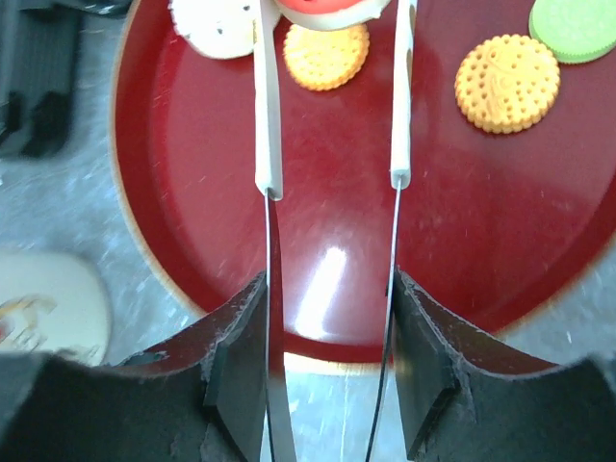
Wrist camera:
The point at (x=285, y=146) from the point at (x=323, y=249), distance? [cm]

Roughly 6.6 cm

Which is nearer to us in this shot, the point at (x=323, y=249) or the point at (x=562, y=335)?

The point at (x=562, y=335)

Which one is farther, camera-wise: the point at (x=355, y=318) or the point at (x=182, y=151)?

The point at (x=182, y=151)

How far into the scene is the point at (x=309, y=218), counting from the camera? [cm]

Roughly 24.1 cm

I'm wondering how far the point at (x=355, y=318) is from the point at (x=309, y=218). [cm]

Roughly 6.2 cm

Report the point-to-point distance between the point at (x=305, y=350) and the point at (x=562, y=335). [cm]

Roughly 12.8 cm

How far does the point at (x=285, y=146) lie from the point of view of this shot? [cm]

Roughly 25.0 cm

